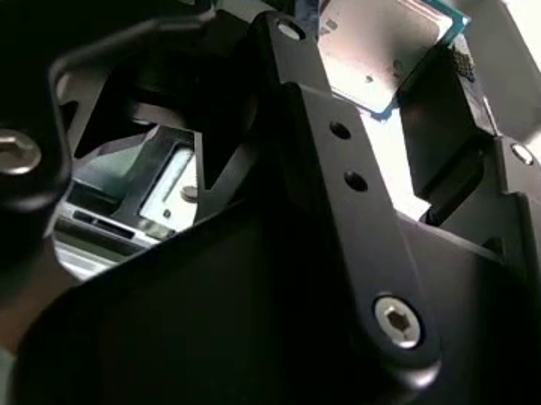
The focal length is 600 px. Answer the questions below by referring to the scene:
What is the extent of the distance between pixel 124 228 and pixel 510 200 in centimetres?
19.6

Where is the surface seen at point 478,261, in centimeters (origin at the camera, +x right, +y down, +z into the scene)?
(3.3, 0.9, 9.5)

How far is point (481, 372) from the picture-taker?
0.08 metres

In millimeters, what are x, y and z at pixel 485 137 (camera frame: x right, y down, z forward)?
(47, -14, 125)

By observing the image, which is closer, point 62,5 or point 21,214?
point 21,214

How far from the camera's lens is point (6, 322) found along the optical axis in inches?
2.62

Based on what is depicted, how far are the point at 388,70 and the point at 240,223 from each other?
0.09m

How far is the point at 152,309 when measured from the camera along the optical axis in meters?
0.07

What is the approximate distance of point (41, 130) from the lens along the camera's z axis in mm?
73

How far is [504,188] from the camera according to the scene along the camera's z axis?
0.358 feet

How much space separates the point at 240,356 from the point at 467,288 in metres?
0.04

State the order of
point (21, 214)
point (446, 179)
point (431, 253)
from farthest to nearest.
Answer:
point (446, 179)
point (431, 253)
point (21, 214)

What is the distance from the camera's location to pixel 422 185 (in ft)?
0.45

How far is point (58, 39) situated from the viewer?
0.09 metres

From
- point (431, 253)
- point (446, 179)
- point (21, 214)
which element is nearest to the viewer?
point (21, 214)

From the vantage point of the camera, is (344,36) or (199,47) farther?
(344,36)

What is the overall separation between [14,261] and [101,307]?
1.4 centimetres

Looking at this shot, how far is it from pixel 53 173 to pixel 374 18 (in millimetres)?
98

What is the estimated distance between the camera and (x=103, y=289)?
6.7 centimetres

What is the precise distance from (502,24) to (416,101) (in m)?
0.21

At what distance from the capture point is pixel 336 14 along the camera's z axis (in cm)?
14.2

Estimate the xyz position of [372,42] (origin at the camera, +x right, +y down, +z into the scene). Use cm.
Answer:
(2.6, -4.1, 14.7)

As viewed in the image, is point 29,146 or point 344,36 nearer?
point 29,146
